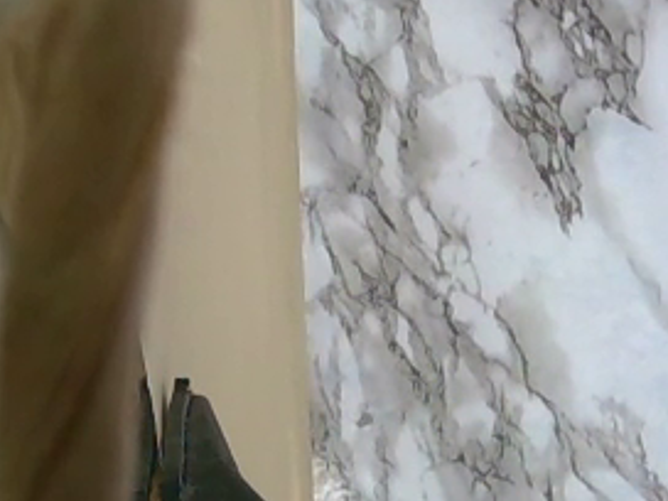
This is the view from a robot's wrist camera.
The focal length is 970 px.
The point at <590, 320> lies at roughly four hundred twenty-five millimetres from the camera.
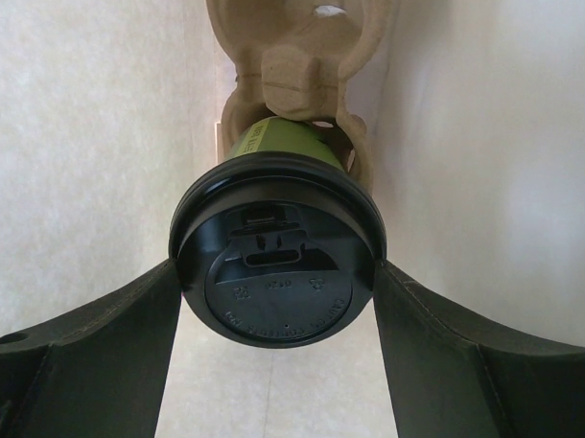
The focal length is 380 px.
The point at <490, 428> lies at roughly sixty-three millimetres from the camera.
